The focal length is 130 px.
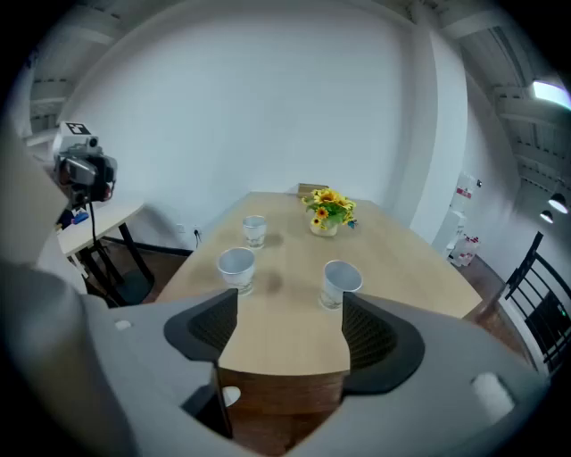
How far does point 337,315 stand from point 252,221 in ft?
1.10

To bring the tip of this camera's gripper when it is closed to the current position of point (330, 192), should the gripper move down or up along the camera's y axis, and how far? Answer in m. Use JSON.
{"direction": "up", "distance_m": 0.169}

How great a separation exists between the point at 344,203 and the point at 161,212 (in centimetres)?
170.9

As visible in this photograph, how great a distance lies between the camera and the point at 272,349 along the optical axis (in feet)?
0.56

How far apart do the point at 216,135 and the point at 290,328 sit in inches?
46.46

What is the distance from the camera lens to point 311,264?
0.36m

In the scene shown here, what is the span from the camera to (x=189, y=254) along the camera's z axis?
4.382 ft

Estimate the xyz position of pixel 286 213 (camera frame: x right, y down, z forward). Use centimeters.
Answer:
(0.0, -6.3, 66.0)

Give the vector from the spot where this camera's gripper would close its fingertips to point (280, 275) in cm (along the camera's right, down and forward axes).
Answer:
(-0.9, 6.8, 21.4)

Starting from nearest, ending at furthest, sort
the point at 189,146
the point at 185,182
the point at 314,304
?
the point at 314,304
the point at 189,146
the point at 185,182

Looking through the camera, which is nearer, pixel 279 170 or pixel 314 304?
pixel 314 304

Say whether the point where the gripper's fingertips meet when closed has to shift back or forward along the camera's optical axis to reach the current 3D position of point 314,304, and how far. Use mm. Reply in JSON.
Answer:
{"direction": "forward", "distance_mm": 146}

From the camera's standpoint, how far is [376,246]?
442 mm

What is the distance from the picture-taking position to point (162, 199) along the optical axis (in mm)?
1072

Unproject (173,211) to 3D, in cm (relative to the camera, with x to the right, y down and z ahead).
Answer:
(-116.3, -14.9, 113.7)

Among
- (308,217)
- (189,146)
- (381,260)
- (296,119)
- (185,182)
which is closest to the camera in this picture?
(381,260)

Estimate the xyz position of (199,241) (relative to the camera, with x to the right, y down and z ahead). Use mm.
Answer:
(-936, 160, 1287)

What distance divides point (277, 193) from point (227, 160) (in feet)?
1.53

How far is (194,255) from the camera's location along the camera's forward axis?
0.35m

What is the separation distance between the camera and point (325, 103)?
2.275 feet

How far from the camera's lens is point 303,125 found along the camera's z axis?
30.67 inches

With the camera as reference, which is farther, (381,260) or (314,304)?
(381,260)

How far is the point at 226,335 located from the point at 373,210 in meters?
0.98

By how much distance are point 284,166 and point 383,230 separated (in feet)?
2.46

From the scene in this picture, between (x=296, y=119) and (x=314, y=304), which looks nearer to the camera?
(x=314, y=304)

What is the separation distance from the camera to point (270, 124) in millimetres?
784

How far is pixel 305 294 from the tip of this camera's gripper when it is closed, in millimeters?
198
